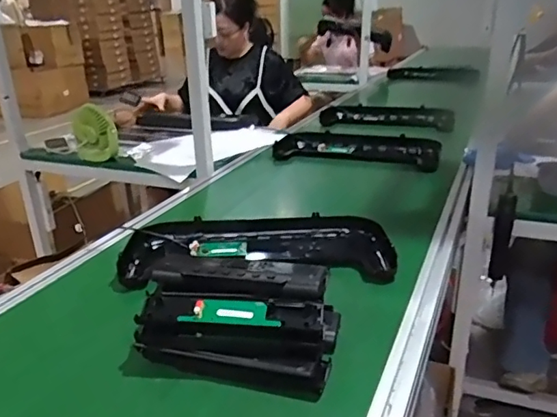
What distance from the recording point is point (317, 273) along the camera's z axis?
0.738 metres

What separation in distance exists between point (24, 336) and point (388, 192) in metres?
1.131

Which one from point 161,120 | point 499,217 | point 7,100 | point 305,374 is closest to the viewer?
point 305,374

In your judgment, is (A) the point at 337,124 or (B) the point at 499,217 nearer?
(B) the point at 499,217

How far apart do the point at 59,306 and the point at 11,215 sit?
193.0 cm

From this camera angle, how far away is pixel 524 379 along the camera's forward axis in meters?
1.653

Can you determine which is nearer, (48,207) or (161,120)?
(48,207)

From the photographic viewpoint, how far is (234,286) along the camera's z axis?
28.90 inches

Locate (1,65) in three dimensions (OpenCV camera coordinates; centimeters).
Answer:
(-91.0, -46.8, 173.8)

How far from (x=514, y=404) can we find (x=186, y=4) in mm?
1528

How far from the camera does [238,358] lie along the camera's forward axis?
67.1 centimetres

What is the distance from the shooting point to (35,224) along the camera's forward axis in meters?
1.959

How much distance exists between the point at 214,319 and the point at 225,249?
341mm

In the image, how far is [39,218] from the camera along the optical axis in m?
1.959

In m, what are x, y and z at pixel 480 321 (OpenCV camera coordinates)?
(0.832, 0.466, 2.182)

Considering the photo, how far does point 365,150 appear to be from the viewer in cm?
168.3

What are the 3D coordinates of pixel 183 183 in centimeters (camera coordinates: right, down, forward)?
(-27.9, -7.1, 154.5)

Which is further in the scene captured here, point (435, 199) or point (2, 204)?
point (2, 204)

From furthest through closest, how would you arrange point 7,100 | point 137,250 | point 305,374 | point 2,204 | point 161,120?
point 2,204, point 161,120, point 7,100, point 137,250, point 305,374

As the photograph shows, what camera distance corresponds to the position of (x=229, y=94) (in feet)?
7.311

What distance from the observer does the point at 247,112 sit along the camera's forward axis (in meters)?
2.235

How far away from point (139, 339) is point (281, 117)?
5.408ft

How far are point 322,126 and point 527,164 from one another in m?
0.766
